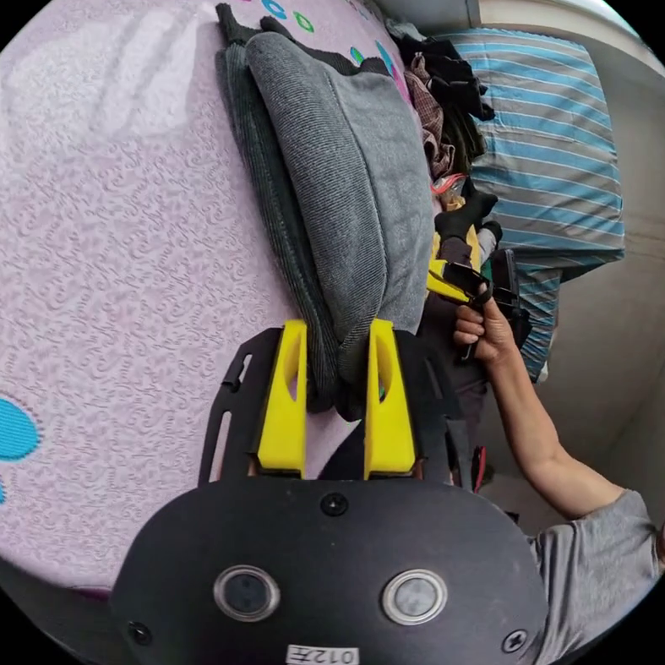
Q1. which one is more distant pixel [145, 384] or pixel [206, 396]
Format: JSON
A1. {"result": "pixel [206, 396]"}

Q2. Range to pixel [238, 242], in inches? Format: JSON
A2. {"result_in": 5.3}

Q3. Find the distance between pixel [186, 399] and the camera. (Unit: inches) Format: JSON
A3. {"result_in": 4.5}

